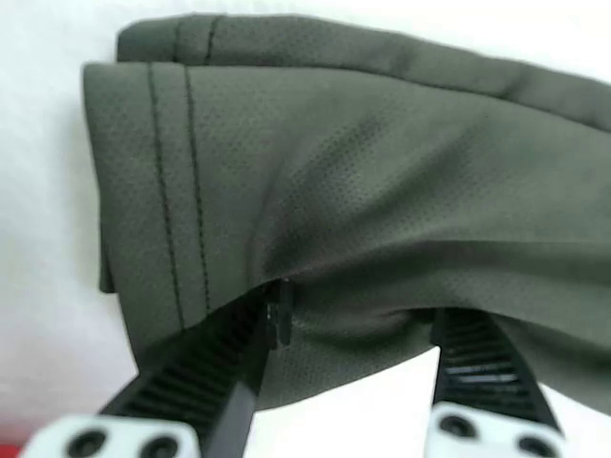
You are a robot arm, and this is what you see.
Q: I'd like the distance from the camera to the spot at pixel (197, 225). Use centimetres. Roughly is fine. Tell me briefly.
A: Somewhere near 10 centimeters.
Q: What's the distance to the spot at pixel (196, 358) from the camera position, in centimetres? Roughly is fine. Tell me briefly.
A: Somewhere near 9 centimeters.
Q: Which is nearer to us in this shot, the spot at pixel (506, 208) or the spot at pixel (441, 426)? Tell me briefly.
A: It looks like the spot at pixel (441, 426) is nearer.
